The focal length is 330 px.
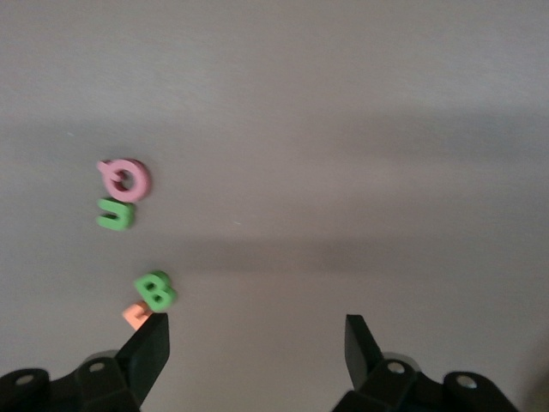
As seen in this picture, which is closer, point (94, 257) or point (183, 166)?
point (183, 166)

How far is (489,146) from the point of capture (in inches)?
8.92

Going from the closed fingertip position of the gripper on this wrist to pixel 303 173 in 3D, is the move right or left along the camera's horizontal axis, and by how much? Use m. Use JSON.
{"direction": "right", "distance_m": 0.029}

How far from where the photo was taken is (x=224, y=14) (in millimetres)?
219

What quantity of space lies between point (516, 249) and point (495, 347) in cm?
8.6

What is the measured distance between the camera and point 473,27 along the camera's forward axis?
0.208 meters

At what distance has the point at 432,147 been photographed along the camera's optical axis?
0.756ft

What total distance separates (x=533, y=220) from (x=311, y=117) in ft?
0.578

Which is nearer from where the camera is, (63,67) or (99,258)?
(63,67)

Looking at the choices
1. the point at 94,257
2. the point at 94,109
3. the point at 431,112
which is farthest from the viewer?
the point at 94,257

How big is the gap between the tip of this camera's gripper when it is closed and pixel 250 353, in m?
0.144

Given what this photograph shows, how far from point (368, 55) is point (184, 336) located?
0.268m

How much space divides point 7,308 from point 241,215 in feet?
0.792

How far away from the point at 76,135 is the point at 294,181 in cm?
17.0

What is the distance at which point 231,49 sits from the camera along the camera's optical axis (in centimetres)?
22.5

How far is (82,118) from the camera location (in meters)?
0.248

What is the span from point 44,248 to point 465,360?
368 millimetres

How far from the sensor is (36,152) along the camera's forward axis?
0.259m

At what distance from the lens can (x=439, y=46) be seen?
213mm

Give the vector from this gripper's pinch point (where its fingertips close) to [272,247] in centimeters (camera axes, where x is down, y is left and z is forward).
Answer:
(-3.2, -0.7, 9.8)

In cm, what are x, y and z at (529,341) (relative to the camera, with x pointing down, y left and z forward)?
(10.5, -20.2, 26.4)

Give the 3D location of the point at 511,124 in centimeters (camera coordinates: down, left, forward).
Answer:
(-5.8, -15.8, 22.2)

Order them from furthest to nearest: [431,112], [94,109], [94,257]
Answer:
[94,257]
[94,109]
[431,112]

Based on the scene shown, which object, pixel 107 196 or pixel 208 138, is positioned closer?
pixel 208 138

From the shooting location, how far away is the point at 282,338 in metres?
0.285

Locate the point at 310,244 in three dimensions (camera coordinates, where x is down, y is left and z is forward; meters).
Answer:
(0.027, -0.026, 0.259)

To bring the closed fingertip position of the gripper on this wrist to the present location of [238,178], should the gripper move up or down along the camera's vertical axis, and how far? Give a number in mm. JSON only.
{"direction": "up", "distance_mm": 85}
